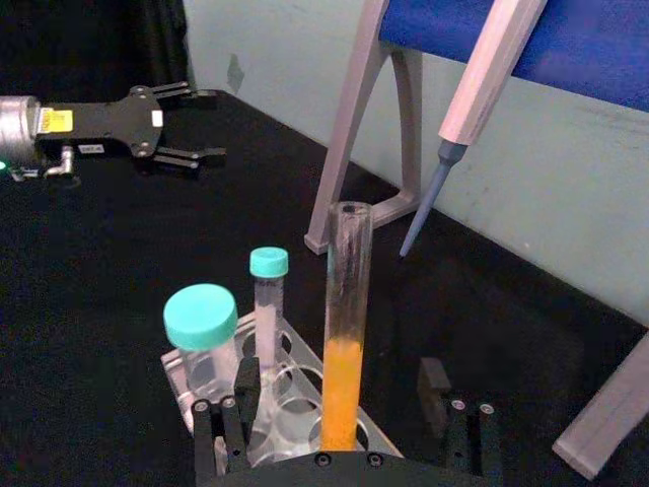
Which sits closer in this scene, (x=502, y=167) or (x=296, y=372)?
(x=296, y=372)

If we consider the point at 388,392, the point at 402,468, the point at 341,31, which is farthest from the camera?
the point at 341,31

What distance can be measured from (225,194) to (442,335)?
1.038ft

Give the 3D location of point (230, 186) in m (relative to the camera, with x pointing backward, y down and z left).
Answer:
(-0.528, -0.076, 0.121)

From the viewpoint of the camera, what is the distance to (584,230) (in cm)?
37.1

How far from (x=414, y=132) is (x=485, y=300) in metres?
0.185

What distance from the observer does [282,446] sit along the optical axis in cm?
21.4

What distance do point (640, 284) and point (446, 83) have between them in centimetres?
26.8

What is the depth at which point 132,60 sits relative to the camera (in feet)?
2.897

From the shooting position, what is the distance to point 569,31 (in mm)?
223

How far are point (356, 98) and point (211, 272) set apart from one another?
21.1 centimetres

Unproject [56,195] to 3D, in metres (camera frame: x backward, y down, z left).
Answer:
(-0.496, -0.061, 0.333)

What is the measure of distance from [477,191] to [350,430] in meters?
0.334

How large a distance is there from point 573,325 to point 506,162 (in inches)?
6.66

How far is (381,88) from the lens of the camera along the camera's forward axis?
506 millimetres

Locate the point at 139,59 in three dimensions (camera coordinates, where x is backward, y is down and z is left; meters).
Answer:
(-0.890, -0.415, 0.410)

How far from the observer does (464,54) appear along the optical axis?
0.271 metres

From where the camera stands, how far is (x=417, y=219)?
0.985 ft

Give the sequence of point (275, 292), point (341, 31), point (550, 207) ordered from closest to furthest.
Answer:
point (275, 292) → point (550, 207) → point (341, 31)

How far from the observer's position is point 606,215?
13.84 inches

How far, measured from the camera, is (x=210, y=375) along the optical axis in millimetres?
207

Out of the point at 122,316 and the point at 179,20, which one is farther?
the point at 179,20

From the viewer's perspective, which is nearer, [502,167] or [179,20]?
[502,167]
